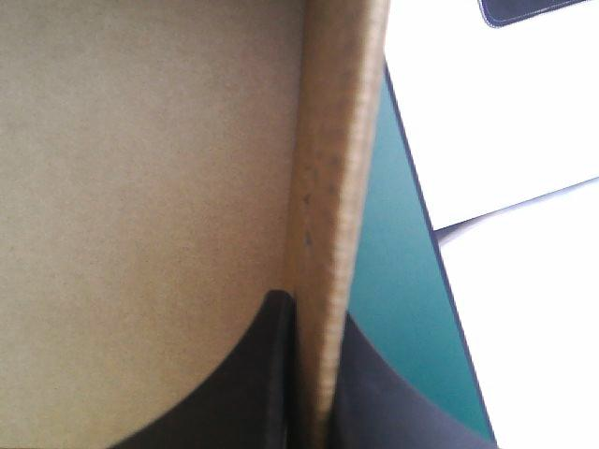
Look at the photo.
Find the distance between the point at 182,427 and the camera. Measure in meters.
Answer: 0.063
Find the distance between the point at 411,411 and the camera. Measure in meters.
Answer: 0.069
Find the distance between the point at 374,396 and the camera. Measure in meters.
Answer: 0.074
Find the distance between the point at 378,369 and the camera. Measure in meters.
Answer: 0.082
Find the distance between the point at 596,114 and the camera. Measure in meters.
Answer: 0.332
